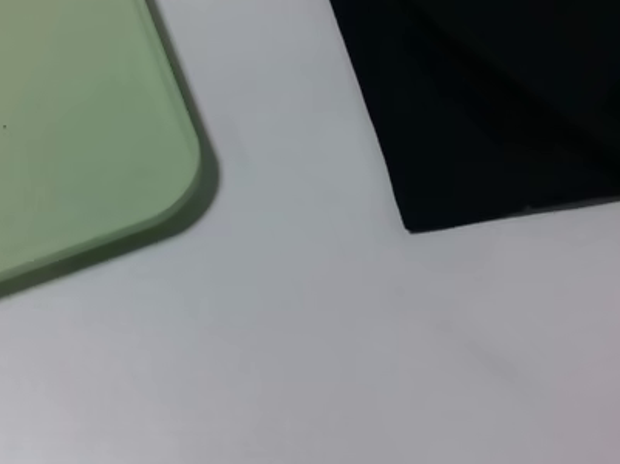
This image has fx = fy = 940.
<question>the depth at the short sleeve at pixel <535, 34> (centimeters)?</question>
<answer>around 43.0 cm</answer>
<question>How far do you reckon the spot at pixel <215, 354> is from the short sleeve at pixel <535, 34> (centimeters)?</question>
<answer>around 20.3 cm</answer>
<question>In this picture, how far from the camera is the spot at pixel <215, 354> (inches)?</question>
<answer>around 15.2 in</answer>
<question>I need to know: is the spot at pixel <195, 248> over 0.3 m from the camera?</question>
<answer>yep</answer>
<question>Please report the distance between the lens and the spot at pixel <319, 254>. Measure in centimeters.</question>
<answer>around 40.4 cm</answer>
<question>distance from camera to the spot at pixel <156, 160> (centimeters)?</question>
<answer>around 43.3 cm</answer>
